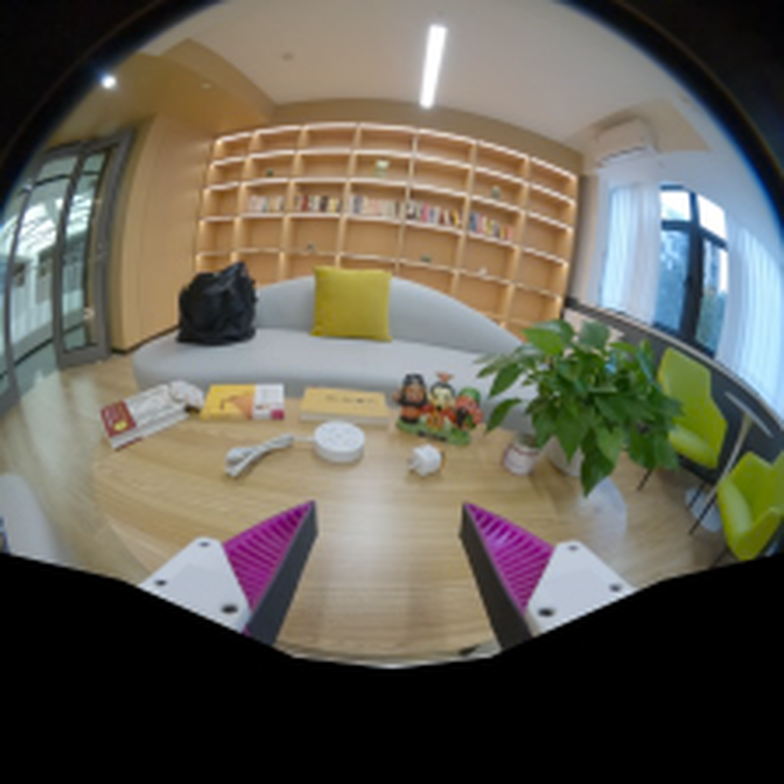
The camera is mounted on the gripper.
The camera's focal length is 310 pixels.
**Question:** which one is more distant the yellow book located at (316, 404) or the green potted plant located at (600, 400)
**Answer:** the yellow book

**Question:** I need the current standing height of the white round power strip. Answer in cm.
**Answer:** 2.9cm

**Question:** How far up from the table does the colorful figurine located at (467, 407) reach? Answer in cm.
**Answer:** 10.3cm

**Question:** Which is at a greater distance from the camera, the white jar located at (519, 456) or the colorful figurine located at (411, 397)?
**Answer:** the colorful figurine

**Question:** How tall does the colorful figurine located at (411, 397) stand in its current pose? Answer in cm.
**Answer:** 11.3cm

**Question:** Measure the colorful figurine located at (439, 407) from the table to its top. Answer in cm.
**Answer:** 11.6cm

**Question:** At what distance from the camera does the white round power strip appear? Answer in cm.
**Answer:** 57.2cm

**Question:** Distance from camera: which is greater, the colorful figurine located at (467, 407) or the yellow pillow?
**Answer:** the yellow pillow

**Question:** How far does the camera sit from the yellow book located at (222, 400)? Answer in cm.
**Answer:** 64.1cm

